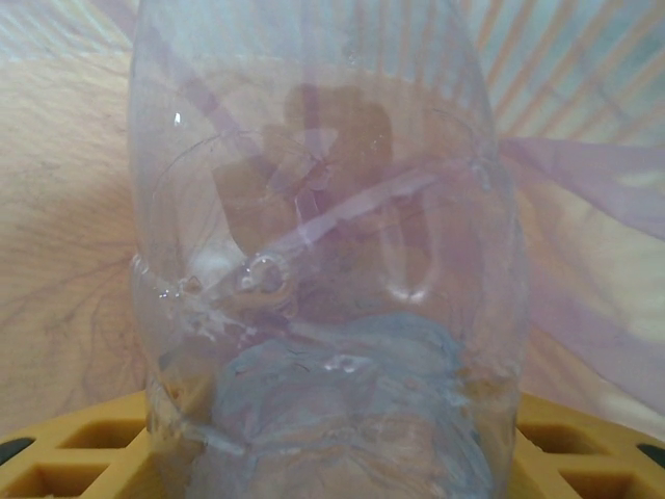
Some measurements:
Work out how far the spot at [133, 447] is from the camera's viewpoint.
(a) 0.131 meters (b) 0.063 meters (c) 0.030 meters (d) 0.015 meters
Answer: (b) 0.063 meters
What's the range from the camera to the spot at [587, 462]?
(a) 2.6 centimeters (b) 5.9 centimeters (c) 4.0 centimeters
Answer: (b) 5.9 centimeters
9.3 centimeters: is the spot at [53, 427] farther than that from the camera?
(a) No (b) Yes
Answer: (a) No
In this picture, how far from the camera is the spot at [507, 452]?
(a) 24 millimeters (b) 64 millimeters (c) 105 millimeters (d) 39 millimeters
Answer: (b) 64 millimeters
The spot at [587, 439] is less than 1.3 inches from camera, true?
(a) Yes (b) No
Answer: (b) No
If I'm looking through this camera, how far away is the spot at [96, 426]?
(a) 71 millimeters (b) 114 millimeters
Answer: (a) 71 millimeters
